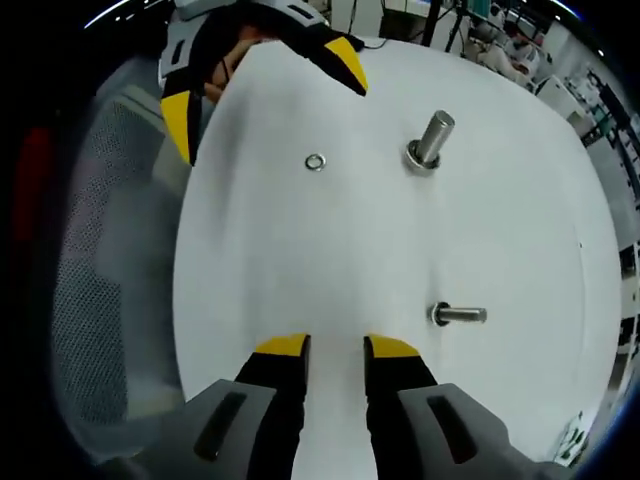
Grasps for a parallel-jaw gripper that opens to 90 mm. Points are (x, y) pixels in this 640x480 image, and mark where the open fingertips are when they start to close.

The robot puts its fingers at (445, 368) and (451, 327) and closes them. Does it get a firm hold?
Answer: No

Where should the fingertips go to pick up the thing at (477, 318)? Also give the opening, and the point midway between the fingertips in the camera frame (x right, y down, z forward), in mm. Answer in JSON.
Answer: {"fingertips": [[455, 334], [457, 292]], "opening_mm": 30, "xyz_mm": [90, 48, 122]}

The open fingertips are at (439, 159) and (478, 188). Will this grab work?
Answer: No

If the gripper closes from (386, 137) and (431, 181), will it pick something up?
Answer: No

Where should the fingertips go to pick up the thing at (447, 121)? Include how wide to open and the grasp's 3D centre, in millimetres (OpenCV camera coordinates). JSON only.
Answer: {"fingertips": [[410, 130], [451, 156]], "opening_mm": 41, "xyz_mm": [88, -86, 149]}

